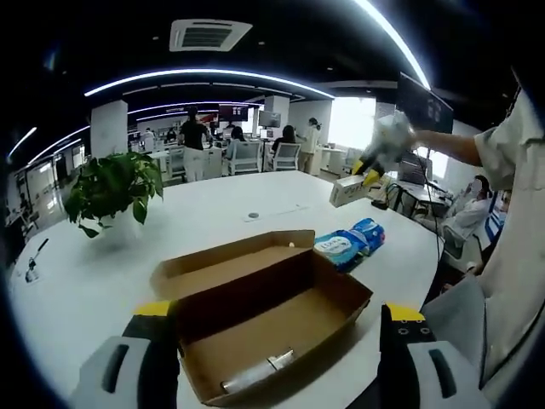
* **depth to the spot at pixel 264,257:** 371 millimeters.
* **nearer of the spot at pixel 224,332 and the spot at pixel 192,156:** The spot at pixel 224,332.
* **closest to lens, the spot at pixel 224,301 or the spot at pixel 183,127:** The spot at pixel 224,301.
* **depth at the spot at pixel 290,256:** 326 millimeters.
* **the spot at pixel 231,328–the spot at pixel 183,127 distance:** 2768 millimeters.
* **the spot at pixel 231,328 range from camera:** 267 millimeters.
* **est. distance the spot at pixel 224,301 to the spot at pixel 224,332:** 62 millimeters.
